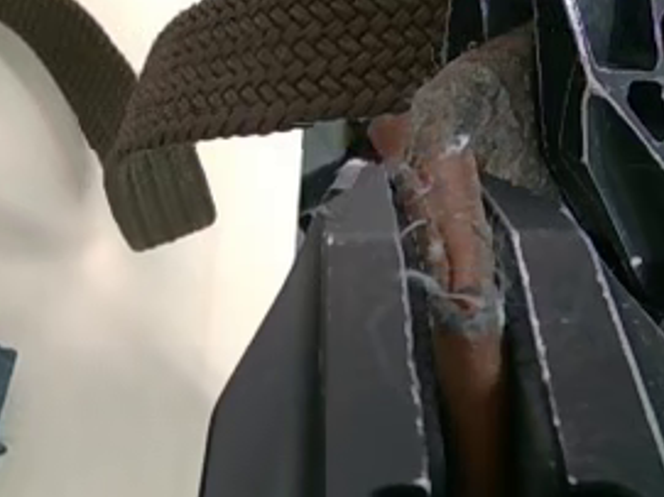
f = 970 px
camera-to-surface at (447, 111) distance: 9.0 cm.
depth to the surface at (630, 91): 11.6 cm.
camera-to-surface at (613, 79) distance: 11.0 cm.
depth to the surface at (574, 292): 7.0 cm.
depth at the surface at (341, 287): 7.0 cm.
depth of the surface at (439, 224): 7.7 cm.
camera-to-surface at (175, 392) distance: 36.2 cm.
